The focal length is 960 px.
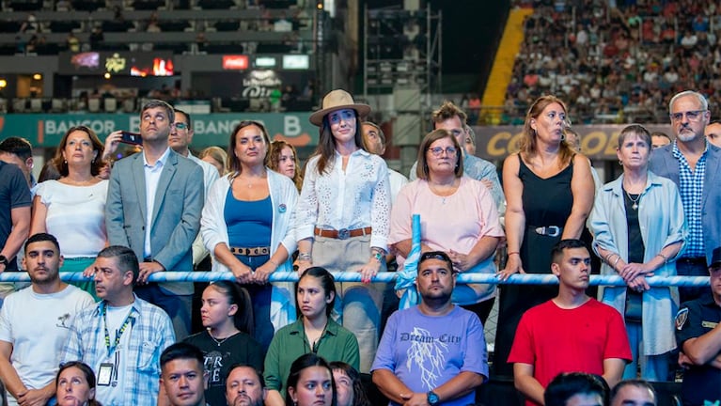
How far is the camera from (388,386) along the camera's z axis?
18.5ft

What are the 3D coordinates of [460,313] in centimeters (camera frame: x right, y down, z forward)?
(60, 66, 576)

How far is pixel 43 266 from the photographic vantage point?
598cm

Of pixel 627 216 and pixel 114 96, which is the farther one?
pixel 114 96

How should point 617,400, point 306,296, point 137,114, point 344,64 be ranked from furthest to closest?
point 344,64 → point 137,114 → point 306,296 → point 617,400

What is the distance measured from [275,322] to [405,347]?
3.03 ft

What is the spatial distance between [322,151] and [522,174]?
1.32 m

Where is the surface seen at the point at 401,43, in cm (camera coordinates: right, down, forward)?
(110, -424, 2559)

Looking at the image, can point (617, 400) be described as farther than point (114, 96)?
No

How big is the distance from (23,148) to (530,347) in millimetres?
4302

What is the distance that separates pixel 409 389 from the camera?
18.6 ft

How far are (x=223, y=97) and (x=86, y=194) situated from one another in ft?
66.8

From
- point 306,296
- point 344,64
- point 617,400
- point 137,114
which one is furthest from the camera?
point 344,64

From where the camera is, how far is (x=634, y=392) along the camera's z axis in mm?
4797

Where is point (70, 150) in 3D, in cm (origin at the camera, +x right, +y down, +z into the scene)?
(-198, -36, 658)

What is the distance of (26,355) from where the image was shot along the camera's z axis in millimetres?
6051

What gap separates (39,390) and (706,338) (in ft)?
13.0

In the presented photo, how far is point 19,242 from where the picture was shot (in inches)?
260

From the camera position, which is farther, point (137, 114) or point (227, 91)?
point (227, 91)

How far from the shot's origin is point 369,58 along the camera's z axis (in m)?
28.0

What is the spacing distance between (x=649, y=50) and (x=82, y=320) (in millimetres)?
21404

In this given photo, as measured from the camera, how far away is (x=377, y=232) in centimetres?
605

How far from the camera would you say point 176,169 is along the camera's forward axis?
6.43 meters
